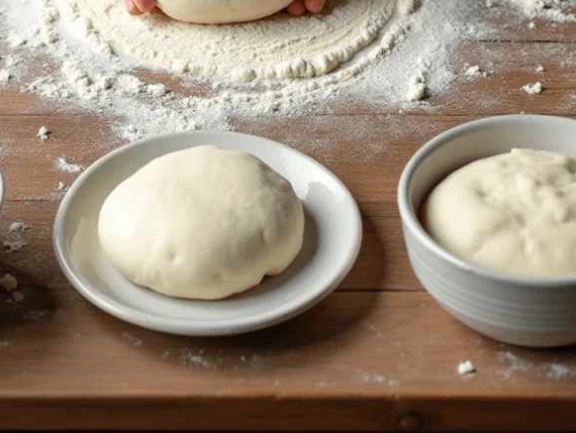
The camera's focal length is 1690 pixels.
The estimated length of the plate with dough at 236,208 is 19.9 cm.
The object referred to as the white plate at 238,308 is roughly 19.9 cm long.
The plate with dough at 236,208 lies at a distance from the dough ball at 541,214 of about 19.3 cm.
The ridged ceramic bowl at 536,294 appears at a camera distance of 100.1 cm.
